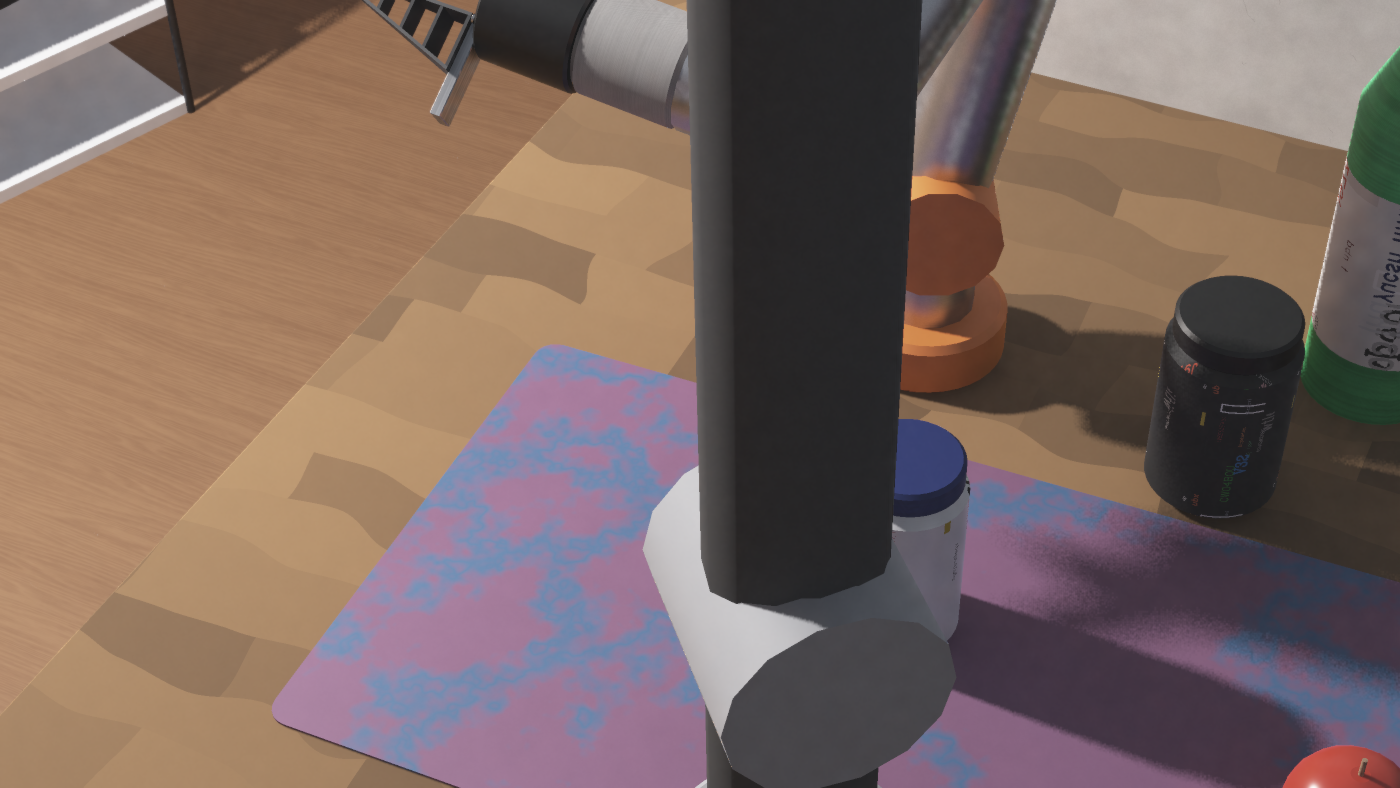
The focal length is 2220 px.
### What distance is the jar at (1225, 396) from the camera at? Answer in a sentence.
It's roughly 112.3 cm from the lens.

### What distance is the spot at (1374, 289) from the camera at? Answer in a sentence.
It's roughly 118.3 cm from the lens.

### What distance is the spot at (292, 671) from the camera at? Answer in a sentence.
It's roughly 111.8 cm from the lens.

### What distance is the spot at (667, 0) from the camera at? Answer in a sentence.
It's roughly 157.8 cm from the lens.

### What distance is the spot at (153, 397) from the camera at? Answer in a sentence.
It's roughly 225.3 cm from the lens.

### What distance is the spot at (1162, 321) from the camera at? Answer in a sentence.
It's roughly 130.9 cm from the lens.

